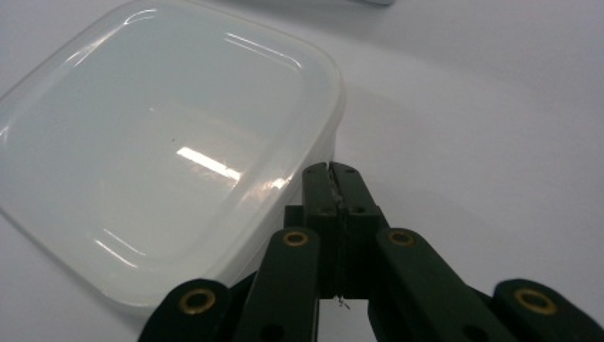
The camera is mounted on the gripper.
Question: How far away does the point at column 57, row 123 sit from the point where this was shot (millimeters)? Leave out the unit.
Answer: 201

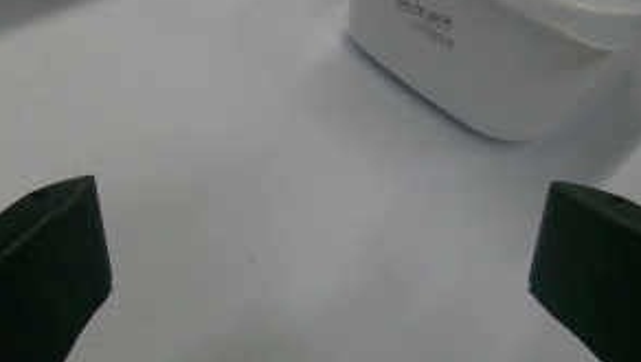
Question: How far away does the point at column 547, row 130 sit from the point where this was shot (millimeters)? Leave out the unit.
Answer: 191

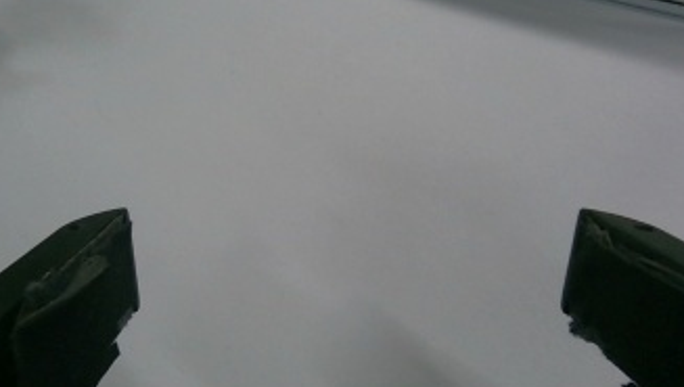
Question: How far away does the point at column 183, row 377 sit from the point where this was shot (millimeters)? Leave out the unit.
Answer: 145

